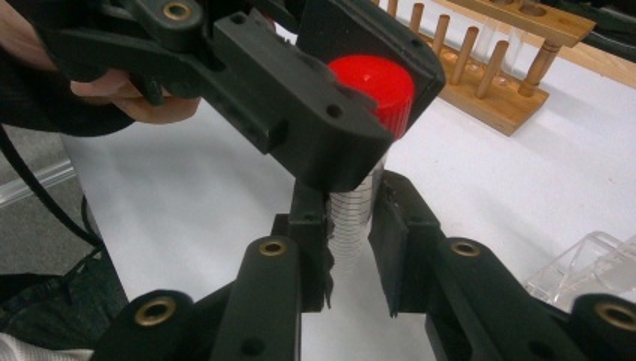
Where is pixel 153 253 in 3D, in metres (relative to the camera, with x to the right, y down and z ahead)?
(-0.120, 0.054, 0.239)

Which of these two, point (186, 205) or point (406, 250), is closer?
point (406, 250)

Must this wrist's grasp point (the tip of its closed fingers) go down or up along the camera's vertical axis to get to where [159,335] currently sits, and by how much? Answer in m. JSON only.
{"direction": "down", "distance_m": 0.018}

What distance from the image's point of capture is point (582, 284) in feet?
0.507

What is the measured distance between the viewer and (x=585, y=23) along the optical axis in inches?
10.39

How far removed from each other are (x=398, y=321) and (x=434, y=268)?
154 mm

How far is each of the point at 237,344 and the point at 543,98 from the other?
0.370 metres

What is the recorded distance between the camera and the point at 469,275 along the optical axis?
0.061 m

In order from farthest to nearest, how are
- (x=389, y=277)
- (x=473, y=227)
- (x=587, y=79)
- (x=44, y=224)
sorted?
(x=44, y=224), (x=587, y=79), (x=473, y=227), (x=389, y=277)

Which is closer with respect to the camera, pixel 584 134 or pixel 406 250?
pixel 406 250

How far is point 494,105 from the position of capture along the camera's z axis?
31.1 cm

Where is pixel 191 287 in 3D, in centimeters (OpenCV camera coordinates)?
(-8.6, 7.4, 22.3)

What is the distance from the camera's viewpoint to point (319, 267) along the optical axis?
74 millimetres

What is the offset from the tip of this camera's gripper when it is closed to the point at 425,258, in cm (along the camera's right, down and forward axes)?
(1.6, 1.1, -3.7)

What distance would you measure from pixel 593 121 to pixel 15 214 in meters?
1.424

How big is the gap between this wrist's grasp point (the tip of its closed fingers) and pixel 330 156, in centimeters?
5.2

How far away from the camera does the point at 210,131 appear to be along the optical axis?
1.036 feet

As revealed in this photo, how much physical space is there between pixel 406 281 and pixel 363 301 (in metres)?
0.149

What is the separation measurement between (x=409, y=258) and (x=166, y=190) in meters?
0.248

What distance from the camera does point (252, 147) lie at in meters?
0.302

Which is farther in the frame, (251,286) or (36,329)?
(36,329)

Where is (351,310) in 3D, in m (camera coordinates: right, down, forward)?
(0.022, 0.085, 0.212)

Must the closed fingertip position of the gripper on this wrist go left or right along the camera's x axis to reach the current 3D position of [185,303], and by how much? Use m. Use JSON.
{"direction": "left", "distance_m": 0.032}

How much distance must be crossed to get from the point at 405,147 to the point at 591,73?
0.832 feet

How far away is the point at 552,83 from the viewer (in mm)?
354

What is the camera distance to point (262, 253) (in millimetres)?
68

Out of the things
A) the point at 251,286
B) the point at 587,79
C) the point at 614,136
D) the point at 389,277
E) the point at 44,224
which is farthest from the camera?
the point at 44,224
